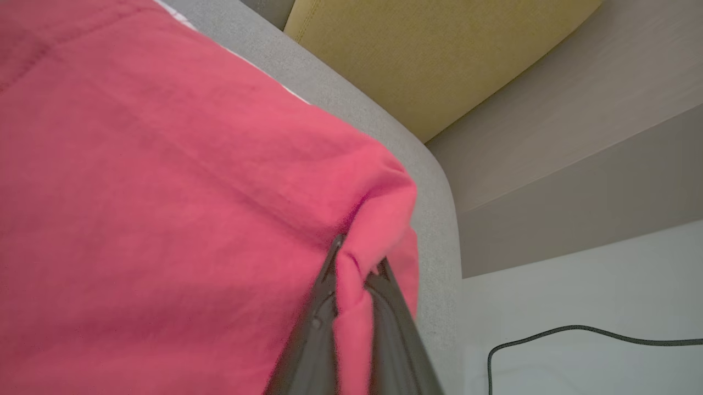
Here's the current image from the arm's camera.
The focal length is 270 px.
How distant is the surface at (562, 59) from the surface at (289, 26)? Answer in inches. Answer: 15.2 inches
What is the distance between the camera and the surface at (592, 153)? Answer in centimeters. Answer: 28.5 centimeters
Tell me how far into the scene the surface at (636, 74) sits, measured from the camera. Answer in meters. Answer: 0.276 meters
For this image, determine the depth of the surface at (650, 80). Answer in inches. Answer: 10.4 inches
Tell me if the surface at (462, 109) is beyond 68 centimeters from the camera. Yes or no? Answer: no
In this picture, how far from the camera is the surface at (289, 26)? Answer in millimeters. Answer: 393 millimeters
